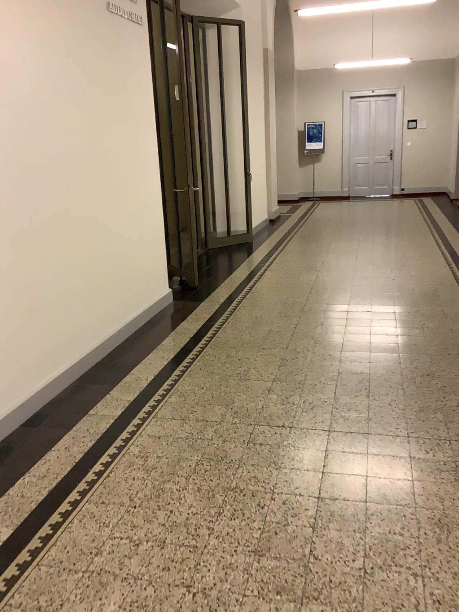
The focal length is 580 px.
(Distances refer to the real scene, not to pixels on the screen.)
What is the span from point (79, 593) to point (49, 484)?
0.76 meters

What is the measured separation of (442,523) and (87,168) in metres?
3.13

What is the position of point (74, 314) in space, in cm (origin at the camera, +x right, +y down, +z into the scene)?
(-106, 6, 395)

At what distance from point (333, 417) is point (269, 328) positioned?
5.44ft

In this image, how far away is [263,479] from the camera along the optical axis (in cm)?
267

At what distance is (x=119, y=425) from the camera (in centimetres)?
326

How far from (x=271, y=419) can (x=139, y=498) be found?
947 millimetres

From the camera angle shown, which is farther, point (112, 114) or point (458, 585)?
point (112, 114)

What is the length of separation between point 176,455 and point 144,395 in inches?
31.8

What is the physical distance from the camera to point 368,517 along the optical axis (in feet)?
7.78

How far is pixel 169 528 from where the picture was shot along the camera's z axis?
2.37 meters

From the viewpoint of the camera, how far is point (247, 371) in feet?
13.0

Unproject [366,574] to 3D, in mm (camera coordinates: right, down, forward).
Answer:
(488, 957, 2075)

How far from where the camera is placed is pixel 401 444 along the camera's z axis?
2.91m

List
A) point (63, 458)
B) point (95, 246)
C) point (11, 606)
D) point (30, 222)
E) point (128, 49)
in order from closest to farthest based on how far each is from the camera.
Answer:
point (11, 606)
point (63, 458)
point (30, 222)
point (95, 246)
point (128, 49)

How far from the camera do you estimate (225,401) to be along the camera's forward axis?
138 inches

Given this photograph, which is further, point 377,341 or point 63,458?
point 377,341

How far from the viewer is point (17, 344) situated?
10.8ft

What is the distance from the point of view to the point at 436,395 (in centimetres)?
344

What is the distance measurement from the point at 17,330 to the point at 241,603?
6.62 ft

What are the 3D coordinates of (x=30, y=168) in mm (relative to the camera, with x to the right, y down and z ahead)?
(-1166, -808, 3376)

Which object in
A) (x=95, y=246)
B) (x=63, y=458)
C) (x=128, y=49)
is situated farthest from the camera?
(x=128, y=49)
